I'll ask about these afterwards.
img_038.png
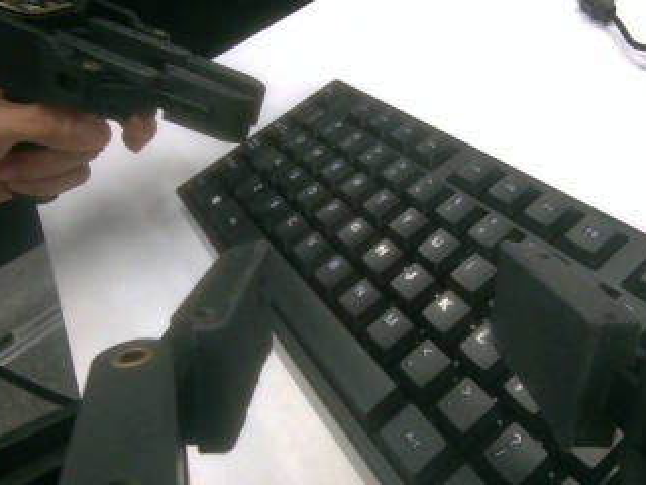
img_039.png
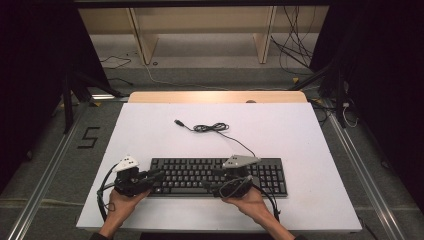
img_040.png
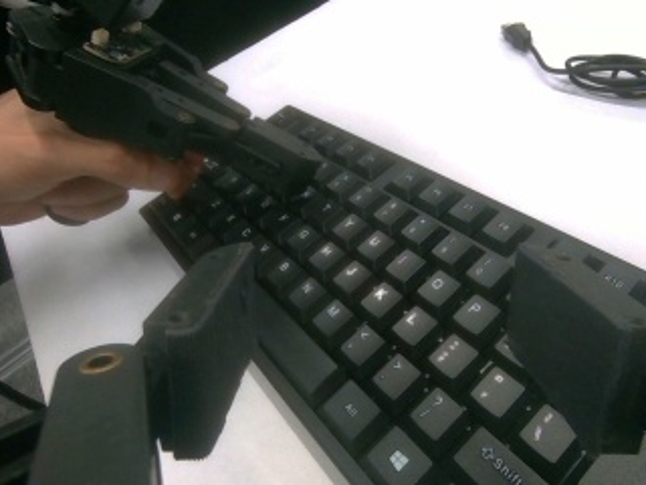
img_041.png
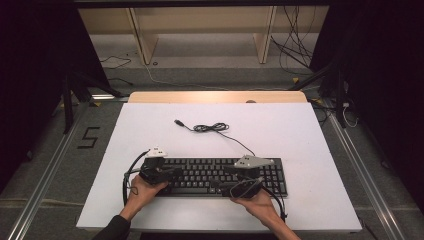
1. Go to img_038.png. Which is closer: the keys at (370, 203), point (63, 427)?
Point (63, 427)
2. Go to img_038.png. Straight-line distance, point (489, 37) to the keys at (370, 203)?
Around 189mm
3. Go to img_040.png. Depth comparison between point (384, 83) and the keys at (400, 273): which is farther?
Point (384, 83)
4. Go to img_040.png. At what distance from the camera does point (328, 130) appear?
Around 277mm
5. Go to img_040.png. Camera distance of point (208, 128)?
Around 201mm
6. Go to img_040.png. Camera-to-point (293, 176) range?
Around 223mm
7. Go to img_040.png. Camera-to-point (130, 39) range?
Around 210mm
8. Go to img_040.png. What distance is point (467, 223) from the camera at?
Around 191mm
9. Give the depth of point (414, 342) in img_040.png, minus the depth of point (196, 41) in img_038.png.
-327mm
